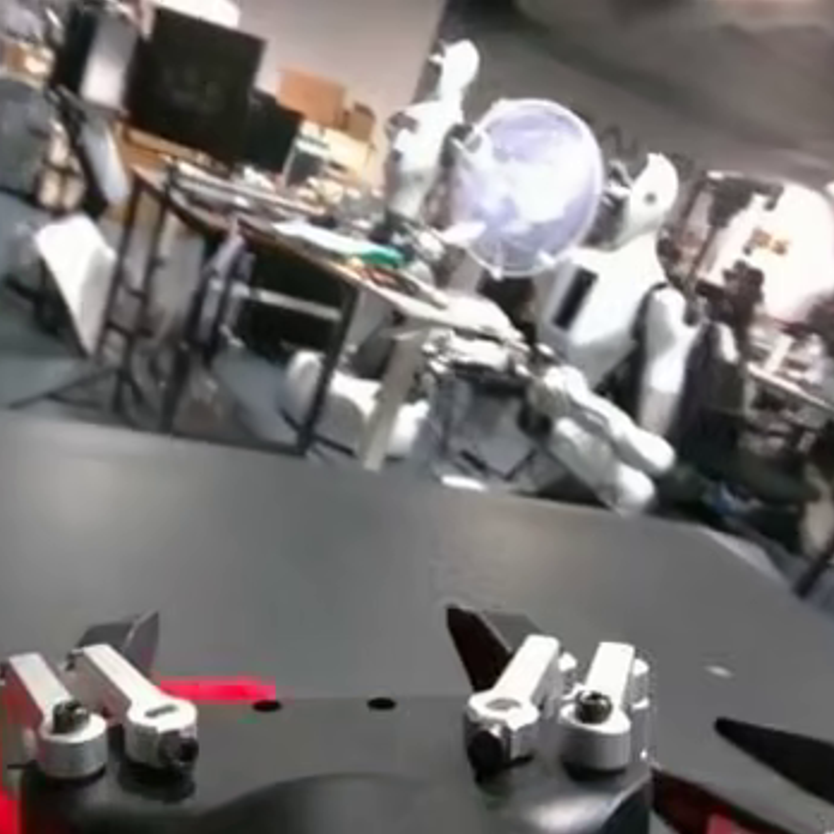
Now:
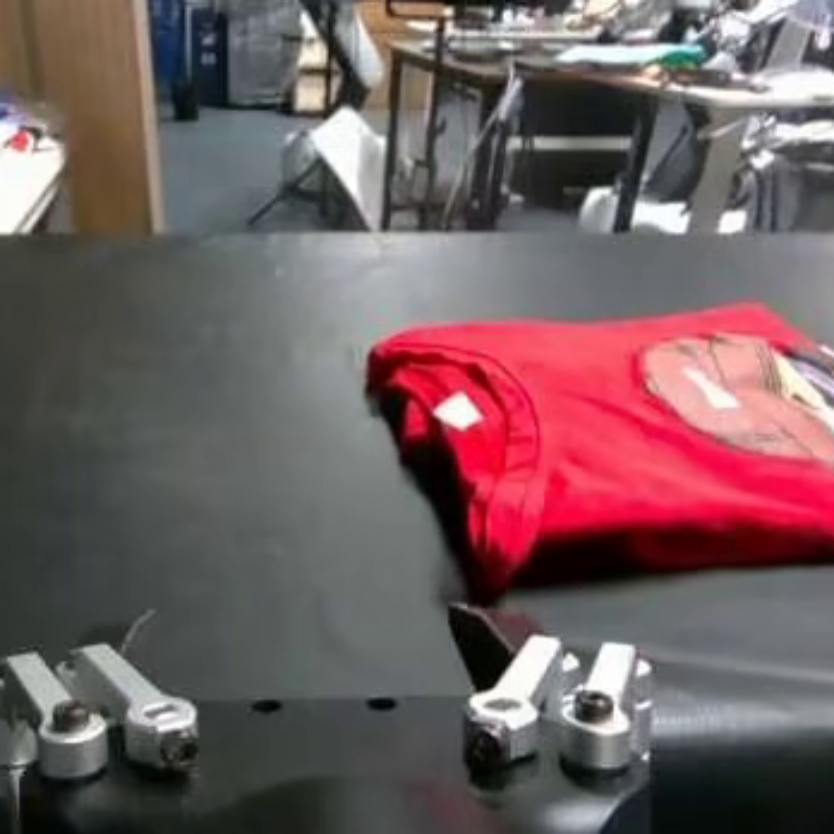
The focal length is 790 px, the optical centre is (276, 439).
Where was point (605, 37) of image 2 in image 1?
[328, 218]
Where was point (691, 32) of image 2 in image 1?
[396, 236]
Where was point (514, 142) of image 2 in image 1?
[239, 288]
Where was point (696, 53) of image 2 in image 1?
[394, 258]
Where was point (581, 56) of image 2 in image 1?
[298, 231]
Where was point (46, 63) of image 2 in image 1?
out of view
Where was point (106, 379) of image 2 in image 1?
out of view
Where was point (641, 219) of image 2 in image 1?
[338, 390]
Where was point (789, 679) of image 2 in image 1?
out of view
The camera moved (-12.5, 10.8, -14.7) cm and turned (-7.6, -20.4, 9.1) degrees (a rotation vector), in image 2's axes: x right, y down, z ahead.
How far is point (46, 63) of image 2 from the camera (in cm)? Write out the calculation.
Match in image 1: out of view, so can't triangulate
Estimated depth: about 135.4 cm
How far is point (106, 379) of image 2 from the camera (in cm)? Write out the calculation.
Match in image 1: out of view, so can't triangulate
Estimated depth: about 48.7 cm
